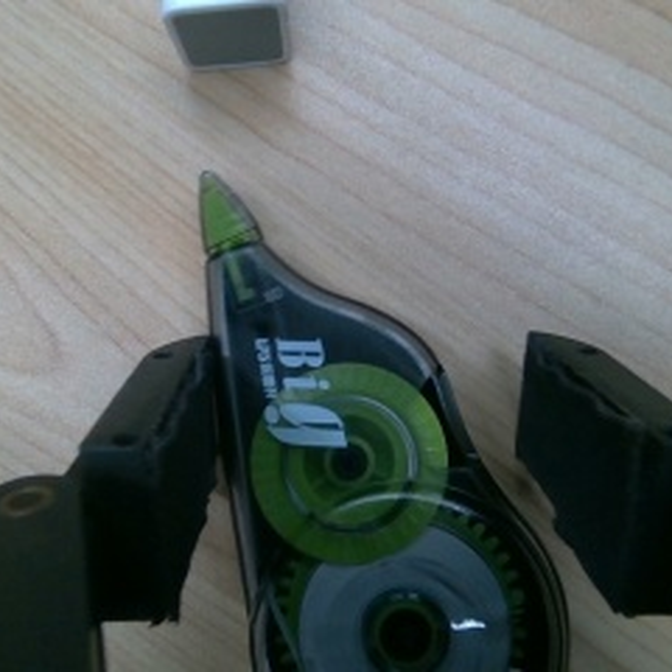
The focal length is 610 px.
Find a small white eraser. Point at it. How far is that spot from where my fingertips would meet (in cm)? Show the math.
Where the fingertips would meet: at (363, 371), depth: about 11.2 cm
Small white eraser: at (231, 32), depth: about 10.0 cm
Forward = object depth - fingertip depth = 10.0 - 11.2 = -1.2 cm
Right of the fingertips: about -2.3 cm
Down from the fingertips: about -5.7 cm
Distance = sqrt(forward^2 + right^2 + down^2) = sqrt((-1.2)^2 + (-2.3)^2 + (-5.7)^2) = 6.3 cm
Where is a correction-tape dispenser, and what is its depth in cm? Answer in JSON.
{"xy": [354, 477], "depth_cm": 8.3}
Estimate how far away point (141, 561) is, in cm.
6.6
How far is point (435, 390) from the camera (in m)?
0.09
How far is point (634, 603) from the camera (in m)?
0.07
